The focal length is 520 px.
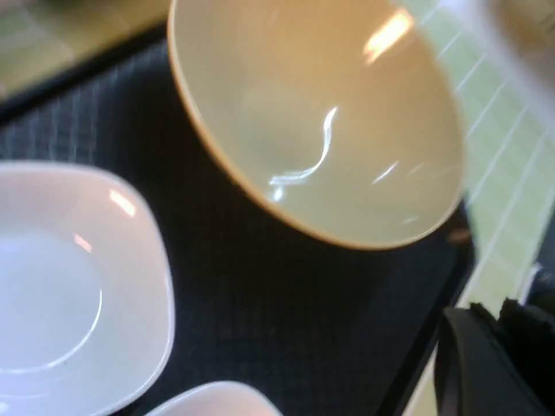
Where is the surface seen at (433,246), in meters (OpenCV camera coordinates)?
(0.130, 0.032, 0.429)

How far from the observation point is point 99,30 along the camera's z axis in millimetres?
361

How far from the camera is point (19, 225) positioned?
0.873ft

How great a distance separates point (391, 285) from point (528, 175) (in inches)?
10.50

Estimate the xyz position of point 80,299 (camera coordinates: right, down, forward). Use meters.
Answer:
(-0.099, 0.046, 0.266)

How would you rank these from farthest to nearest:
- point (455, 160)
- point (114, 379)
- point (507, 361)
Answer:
1. point (455, 160)
2. point (114, 379)
3. point (507, 361)

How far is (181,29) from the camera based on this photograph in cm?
28.4

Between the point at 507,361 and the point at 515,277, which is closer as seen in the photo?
the point at 507,361

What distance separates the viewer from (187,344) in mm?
295

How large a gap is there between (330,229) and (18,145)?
181 mm

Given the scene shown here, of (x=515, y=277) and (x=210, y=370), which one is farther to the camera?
(x=515, y=277)

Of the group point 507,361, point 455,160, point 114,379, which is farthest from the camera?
point 455,160

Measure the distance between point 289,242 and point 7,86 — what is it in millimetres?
196

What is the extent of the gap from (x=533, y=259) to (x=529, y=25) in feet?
1.05

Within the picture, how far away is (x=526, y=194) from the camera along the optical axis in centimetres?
54.3

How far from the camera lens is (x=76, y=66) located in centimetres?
33.9

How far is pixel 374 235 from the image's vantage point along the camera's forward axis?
1.017 ft

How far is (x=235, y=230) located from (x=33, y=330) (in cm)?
13.3

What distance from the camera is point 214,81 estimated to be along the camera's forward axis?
344 mm

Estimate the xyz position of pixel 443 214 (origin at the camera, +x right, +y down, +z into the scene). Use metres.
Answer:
(0.105, 0.004, 0.327)

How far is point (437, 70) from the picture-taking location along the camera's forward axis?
38.4cm

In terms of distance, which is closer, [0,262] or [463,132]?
[0,262]
